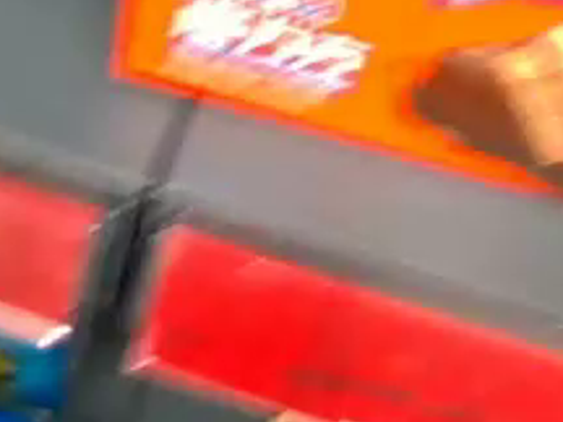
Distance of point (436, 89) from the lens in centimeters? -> 23.9
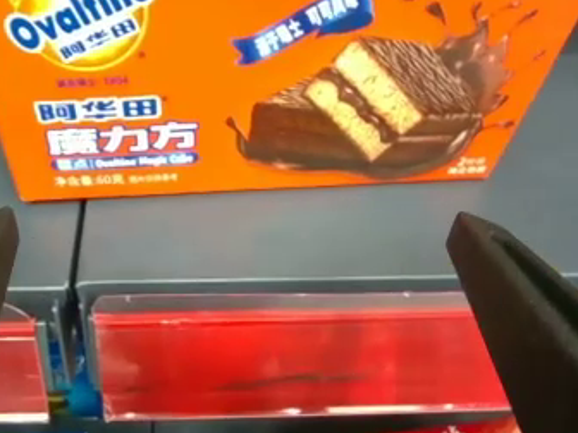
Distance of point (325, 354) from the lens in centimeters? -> 19.0
